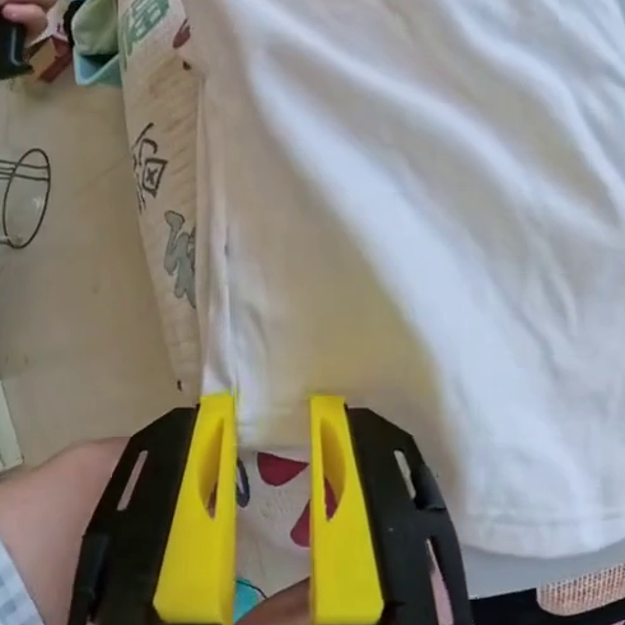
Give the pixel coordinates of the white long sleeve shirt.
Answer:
[438, 167]

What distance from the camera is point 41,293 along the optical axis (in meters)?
1.05

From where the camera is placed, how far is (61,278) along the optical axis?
3.293 ft

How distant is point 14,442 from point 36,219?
3.208 ft

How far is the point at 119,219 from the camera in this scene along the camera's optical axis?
2.962 ft

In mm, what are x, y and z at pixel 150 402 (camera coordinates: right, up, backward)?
(-435, -228, -874)

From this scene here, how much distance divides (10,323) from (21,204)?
48.7cm

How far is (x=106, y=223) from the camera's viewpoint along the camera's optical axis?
3.027 feet

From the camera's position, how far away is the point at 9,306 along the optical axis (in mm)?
1148

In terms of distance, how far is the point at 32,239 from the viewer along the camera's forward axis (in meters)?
1.07

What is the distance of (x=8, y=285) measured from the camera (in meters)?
1.15

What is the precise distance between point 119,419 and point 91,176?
0.75m

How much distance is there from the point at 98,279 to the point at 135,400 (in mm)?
372

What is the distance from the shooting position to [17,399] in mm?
1161

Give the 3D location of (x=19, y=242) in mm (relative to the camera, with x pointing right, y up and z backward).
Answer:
(-1101, 346, -1110)
